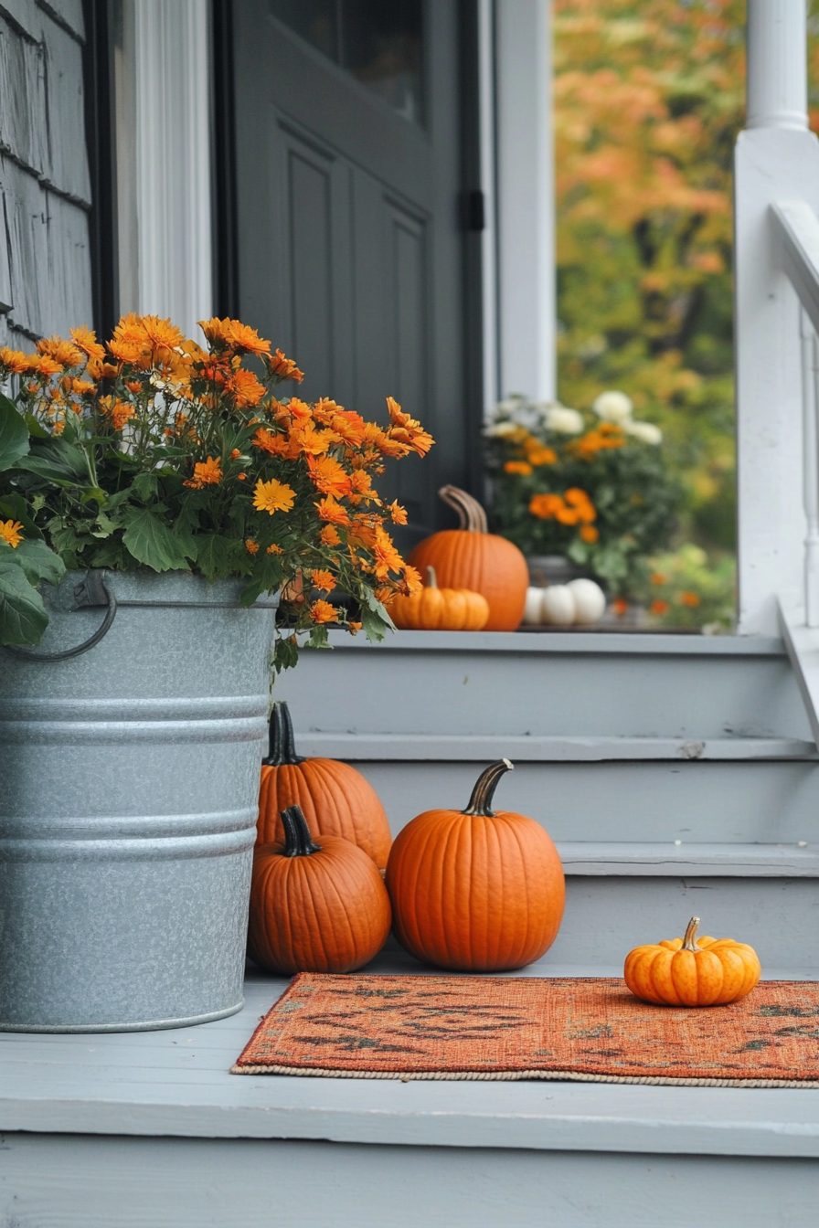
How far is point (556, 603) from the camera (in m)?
4.268
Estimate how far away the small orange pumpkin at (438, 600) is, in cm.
349.8
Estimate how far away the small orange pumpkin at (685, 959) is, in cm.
277.3
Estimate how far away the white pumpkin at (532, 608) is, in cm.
429.3
